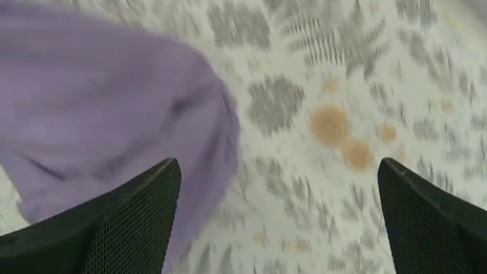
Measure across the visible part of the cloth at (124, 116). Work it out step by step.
True span ≈ 21.9 cm
Edge pixels: (20, 203), (199, 54)
Span in pixels = √((199 − 20)² + (203 − 54)²) = 233 px
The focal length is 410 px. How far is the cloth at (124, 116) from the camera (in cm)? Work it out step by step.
Depth = focal length × true span ÷ span in pixels = 410 × 21.9 ÷ 233 = 38.5 cm
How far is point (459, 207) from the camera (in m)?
0.097
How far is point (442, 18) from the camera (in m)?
0.442
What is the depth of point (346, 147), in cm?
40.9
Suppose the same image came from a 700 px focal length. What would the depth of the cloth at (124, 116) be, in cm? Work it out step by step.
Depth = focal length × true span ÷ span in pixels = 700 × 21.9 ÷ 233 = 65.8 cm
